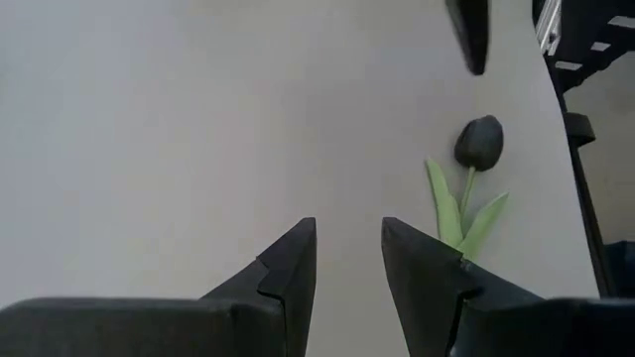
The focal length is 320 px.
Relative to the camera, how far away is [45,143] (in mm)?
229

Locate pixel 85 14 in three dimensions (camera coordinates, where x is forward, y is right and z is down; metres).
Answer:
(0.270, -0.199, -0.142)

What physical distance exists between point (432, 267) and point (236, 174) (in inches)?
7.79

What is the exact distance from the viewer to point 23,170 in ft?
0.72

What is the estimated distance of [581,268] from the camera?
0.27 meters

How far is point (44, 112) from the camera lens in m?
0.24

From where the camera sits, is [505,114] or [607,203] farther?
[607,203]

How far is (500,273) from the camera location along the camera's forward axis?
25.2 centimetres

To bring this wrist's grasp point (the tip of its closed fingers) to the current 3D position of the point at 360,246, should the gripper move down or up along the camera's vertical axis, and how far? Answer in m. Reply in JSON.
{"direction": "down", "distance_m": 0.029}

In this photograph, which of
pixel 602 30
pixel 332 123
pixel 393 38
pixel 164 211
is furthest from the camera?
pixel 602 30

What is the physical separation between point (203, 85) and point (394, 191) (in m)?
0.18

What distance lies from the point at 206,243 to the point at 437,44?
288 mm

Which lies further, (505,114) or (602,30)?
(602,30)

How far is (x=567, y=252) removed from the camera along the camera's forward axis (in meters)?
0.27

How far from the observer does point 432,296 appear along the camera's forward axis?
2.67 inches

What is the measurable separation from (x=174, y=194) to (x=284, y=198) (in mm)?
80

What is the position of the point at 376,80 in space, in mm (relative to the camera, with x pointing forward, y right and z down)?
(297, 52, -93)

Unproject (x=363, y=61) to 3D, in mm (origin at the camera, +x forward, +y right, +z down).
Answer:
(302, 41, -113)

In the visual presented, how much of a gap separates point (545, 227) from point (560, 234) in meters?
0.01

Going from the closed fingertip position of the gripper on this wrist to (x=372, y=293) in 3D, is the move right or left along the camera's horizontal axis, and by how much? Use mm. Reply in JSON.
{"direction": "right", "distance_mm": 28}

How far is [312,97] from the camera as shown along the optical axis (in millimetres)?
279

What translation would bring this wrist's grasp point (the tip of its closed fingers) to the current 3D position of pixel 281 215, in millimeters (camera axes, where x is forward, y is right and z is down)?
(130, -39, 6)

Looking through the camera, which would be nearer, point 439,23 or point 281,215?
point 281,215

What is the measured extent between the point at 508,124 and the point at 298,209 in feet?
0.72

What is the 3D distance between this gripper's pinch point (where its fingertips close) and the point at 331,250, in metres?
0.13

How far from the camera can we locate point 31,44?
25.4 centimetres

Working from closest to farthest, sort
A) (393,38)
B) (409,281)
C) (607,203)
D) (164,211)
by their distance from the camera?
(409,281) < (164,211) < (393,38) < (607,203)
